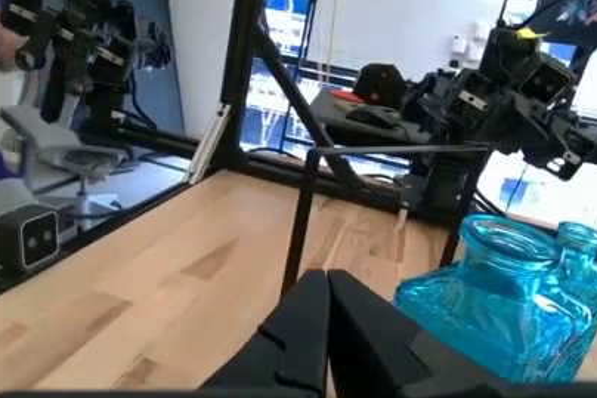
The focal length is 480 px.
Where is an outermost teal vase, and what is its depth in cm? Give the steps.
Location: (479, 302)
Edges: (458, 262), (570, 342)
Size in the image = √((570 - 458)² + (342 - 262)²) = 138 px
Real size ≈ 6.7 cm
Depth = focal length · real size / size in the image = 480 · 6.7 / 138 = 23.3 cm
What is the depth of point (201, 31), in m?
3.356
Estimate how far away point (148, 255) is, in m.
0.498
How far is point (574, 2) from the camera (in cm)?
124.2
